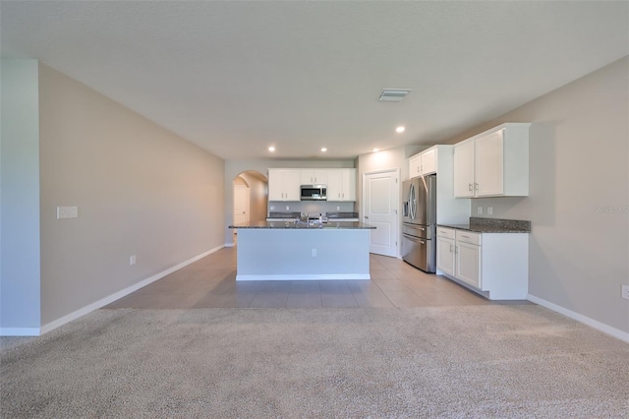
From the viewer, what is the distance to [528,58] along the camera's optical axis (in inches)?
80.7

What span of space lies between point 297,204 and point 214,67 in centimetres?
472

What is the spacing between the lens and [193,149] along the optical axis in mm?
4891

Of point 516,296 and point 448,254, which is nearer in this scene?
point 516,296

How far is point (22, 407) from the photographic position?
1384 mm

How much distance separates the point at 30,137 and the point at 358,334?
3.48 meters

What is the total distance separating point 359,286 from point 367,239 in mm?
773

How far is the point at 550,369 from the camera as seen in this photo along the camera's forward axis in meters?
1.70

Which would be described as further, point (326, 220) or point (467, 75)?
point (326, 220)

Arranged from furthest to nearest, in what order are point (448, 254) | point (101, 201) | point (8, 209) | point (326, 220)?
1. point (326, 220)
2. point (448, 254)
3. point (101, 201)
4. point (8, 209)

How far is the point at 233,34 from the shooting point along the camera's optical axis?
1.76 m

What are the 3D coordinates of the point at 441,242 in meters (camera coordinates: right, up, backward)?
(2.10, -0.54, -3.85)

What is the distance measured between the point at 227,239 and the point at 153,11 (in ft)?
18.9

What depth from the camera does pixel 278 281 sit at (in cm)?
367

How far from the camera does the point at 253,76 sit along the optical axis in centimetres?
231

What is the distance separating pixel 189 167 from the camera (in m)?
4.73

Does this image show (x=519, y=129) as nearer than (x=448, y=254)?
Yes

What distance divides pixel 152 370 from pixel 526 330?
3228 millimetres

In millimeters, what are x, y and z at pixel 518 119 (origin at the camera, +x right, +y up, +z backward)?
(2697, 1189, -3084)

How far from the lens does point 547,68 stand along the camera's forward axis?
2199 millimetres

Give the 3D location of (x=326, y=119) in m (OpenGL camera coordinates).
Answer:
(0.19, 1.36, -3.52)

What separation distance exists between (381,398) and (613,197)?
2.75m

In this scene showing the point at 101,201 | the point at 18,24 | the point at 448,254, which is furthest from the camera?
the point at 448,254
